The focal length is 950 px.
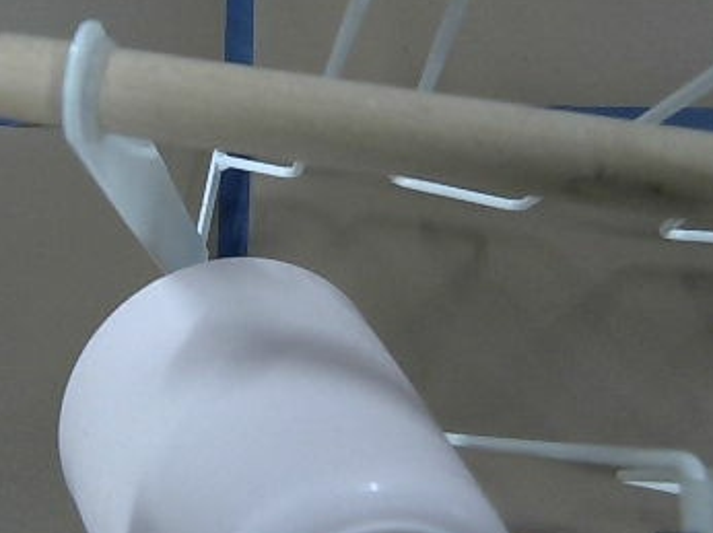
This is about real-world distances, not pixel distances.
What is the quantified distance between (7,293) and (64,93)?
0.606 feet

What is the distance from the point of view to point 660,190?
142 mm

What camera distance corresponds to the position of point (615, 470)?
30.0cm

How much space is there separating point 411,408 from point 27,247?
0.606 ft

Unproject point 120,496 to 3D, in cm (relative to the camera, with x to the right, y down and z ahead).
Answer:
(-4.1, 4.0, 16.6)

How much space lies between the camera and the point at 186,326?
182 mm

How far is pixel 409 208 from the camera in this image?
0.32 m

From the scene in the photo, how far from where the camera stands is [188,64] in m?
0.14

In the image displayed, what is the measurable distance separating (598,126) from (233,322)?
0.252ft

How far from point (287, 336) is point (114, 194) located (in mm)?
41

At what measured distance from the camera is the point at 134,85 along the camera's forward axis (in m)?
0.14

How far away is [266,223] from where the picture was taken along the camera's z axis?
312 mm

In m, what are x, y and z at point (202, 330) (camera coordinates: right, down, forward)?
(-0.029, 0.012, 0.180)

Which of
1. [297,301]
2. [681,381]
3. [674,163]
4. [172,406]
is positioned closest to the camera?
[674,163]

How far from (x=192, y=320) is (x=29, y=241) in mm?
147

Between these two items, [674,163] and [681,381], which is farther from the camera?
[681,381]

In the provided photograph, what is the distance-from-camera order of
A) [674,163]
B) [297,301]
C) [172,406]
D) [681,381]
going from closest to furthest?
1. [674,163]
2. [172,406]
3. [297,301]
4. [681,381]

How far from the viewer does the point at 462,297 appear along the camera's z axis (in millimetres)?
309

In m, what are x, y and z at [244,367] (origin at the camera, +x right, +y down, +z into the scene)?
(-0.020, 0.018, 0.168)

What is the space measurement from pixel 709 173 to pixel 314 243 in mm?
182

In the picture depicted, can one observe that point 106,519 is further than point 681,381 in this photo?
No

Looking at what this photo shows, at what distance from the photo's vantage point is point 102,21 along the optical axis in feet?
1.07
